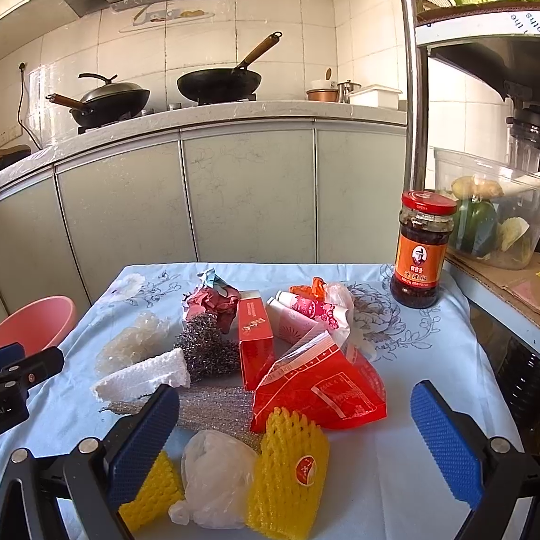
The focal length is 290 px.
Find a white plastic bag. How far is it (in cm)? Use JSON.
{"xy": [217, 463], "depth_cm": 13.8}
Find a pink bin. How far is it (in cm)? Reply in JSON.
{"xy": [48, 321], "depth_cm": 38.1}
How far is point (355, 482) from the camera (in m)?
0.168
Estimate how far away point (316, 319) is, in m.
0.274
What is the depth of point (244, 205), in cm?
81.4
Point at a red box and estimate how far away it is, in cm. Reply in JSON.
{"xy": [256, 334], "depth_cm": 19.8}
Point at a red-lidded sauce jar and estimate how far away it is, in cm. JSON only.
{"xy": [425, 218], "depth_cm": 27.8}
